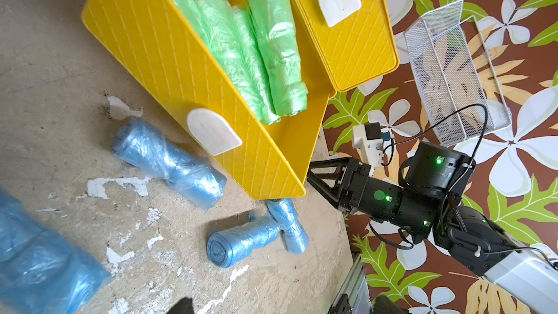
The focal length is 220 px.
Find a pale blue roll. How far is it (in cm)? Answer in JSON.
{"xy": [233, 243], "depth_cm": 24.2}
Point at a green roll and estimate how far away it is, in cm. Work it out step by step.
Pixel: (270, 4)
Edge pixels: (261, 55), (297, 46)
Size in the image = sqrt((297 - 261)^2 + (55 - 46)^2) = 37 px
True size ≈ 3.5 cm
Depth = focal length * true size / size in the image = 220 * 3.5 / 37 = 20.8 cm
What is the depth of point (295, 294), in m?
0.386
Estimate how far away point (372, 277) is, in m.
0.728
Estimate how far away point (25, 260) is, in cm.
12.1
